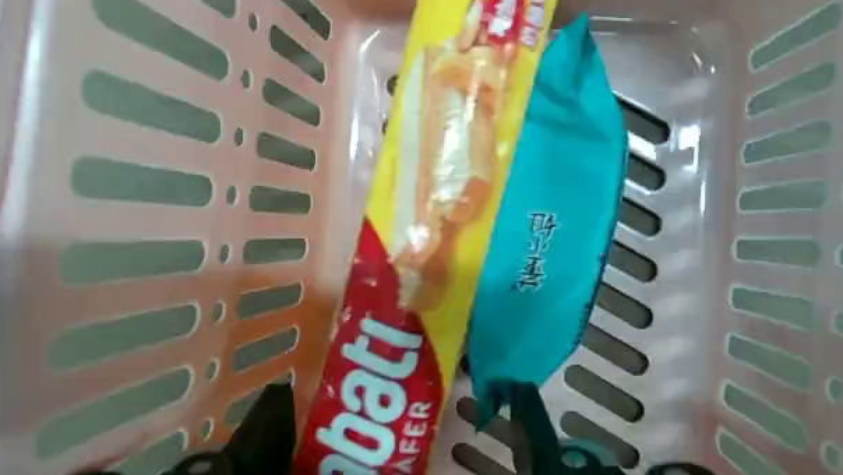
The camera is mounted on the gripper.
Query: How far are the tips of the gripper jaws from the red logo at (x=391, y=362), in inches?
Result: Approximately 1.8 in.
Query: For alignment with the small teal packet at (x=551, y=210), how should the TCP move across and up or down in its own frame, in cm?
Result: The in-plane displacement from the gripper axis to the small teal packet at (x=551, y=210) amounts to 4.4 cm to the right and 5.3 cm up.
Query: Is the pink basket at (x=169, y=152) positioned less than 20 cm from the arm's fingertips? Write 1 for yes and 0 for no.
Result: 1
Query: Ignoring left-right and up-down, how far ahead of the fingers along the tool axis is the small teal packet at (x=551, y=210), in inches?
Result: About 0.7 in.
